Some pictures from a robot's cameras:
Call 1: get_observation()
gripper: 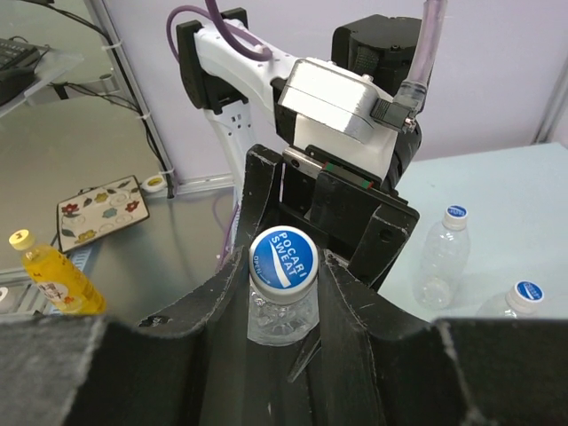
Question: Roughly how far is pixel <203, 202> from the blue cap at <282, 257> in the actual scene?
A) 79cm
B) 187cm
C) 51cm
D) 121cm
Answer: A) 79cm

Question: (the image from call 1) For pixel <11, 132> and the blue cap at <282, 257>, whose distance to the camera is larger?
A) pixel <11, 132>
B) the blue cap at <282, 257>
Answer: A) pixel <11, 132>

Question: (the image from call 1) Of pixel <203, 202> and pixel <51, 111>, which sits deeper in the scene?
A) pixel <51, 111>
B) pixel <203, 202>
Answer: A) pixel <51, 111>

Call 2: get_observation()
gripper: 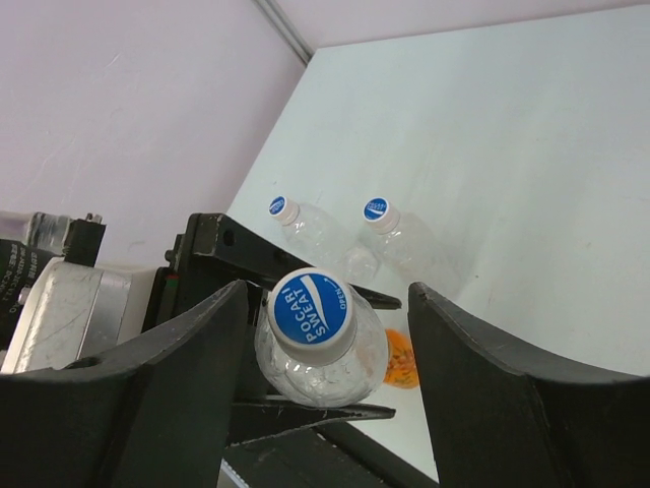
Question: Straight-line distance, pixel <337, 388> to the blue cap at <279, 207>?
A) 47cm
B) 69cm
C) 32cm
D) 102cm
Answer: C) 32cm

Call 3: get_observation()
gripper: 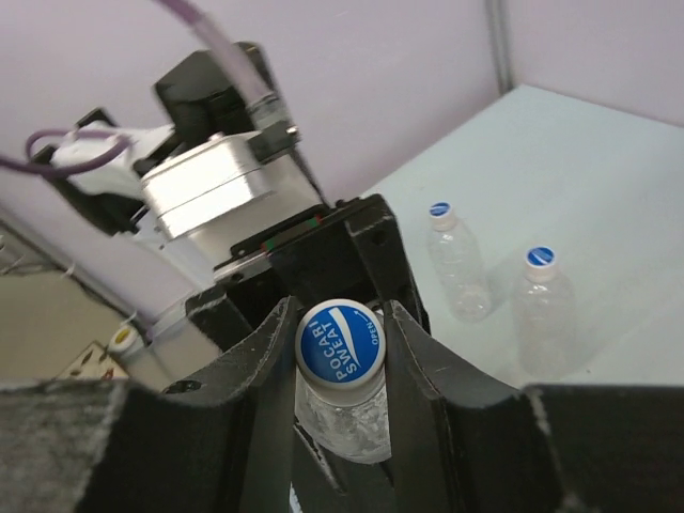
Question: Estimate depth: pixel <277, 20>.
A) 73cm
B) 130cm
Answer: A) 73cm

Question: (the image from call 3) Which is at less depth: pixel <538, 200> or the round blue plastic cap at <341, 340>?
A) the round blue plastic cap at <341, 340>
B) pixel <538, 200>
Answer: A) the round blue plastic cap at <341, 340>

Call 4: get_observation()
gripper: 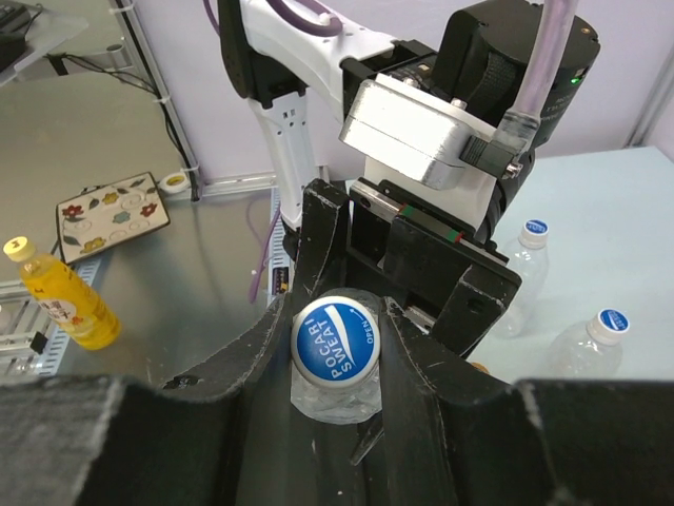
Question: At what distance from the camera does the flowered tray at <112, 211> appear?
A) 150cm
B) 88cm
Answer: B) 88cm

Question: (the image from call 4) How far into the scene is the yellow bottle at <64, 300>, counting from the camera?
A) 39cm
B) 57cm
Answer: B) 57cm

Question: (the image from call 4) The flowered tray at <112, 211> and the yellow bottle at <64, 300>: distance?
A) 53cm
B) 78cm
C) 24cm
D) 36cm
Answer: D) 36cm

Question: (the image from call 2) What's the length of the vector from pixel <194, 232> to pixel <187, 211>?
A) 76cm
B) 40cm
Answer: A) 76cm

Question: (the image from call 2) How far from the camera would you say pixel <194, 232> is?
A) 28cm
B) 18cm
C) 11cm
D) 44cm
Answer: B) 18cm

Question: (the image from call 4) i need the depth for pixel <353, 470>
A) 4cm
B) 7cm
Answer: B) 7cm

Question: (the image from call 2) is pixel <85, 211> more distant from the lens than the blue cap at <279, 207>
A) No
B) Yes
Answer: B) Yes

